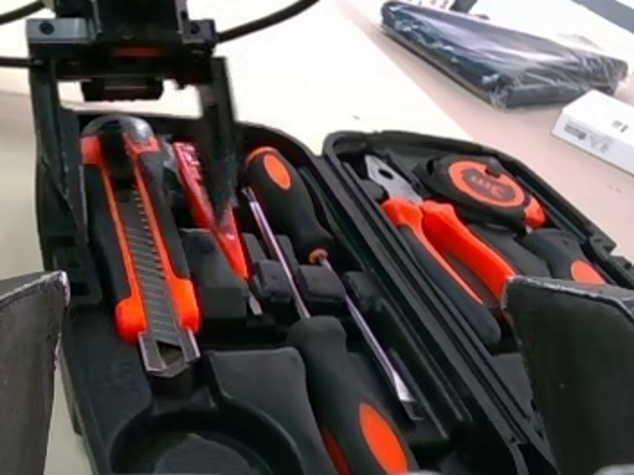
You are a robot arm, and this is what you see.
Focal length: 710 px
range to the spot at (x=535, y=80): 65.7 cm
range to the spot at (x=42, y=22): 25.4 cm
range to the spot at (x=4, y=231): 29.1 cm
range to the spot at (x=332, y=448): 23.1 cm
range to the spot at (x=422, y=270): 31.5 cm
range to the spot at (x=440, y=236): 36.0 cm
